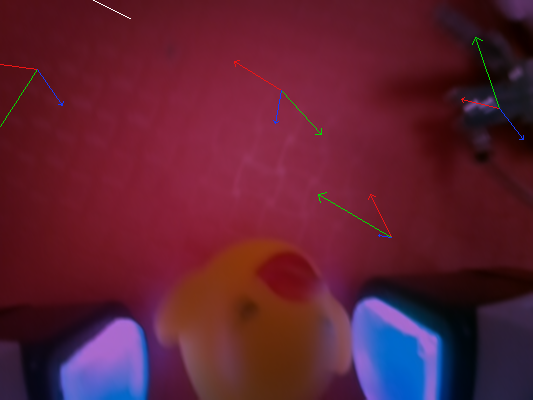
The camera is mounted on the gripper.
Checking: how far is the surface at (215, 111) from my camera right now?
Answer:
7.8 centimeters
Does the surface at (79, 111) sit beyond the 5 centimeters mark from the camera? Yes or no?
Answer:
yes
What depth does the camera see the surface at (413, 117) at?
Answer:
8.4 centimeters
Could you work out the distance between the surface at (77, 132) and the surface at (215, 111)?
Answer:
3.8 centimeters
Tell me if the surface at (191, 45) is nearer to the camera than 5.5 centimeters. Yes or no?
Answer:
no
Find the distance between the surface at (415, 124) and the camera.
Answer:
8.4 centimeters
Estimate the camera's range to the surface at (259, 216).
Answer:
7.7 centimeters
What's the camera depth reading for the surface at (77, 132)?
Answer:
7.2 centimeters
